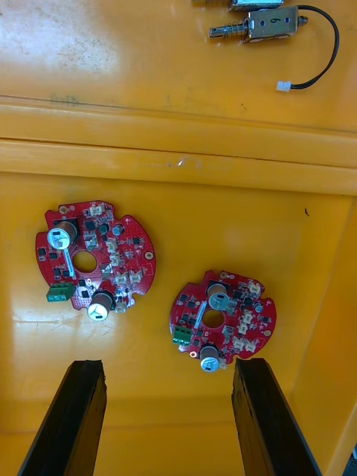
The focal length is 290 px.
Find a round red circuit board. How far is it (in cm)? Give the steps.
Location: (247, 323)
Edge pixels: (175, 301), (271, 335)
Size in pixels = √((271 − 175)² + (335 − 301)²) = 102 px
Actual size ≈ 9.1 cm
Depth = focal length × actual size ÷ size in pixels = 290 × 9.1 ÷ 102 = 25.9 cm
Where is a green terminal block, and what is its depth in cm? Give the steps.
Location: (59, 291)
Edge pixels: (60, 283), (61, 301)
Size in pixels = √((61 − 60)² + (301 − 283)²) = 18 px
Actual size ≈ 1.4 cm
Depth = focal length × actual size ÷ size in pixels = 290 × 1.4 ÷ 18 = 22.6 cm
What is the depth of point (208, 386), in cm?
29.4
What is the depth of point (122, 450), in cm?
28.8
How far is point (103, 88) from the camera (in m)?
0.189
